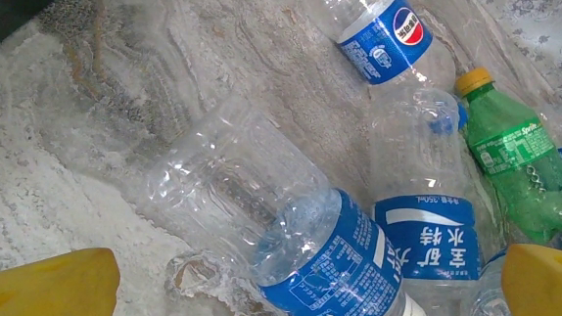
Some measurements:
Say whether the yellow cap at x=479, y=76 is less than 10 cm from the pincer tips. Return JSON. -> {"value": false}
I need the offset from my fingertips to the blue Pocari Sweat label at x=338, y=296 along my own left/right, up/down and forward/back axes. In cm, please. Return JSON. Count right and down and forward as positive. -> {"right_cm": 1.4, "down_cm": 6.9, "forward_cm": 5.0}
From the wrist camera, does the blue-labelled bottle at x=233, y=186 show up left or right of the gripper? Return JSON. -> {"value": "left"}
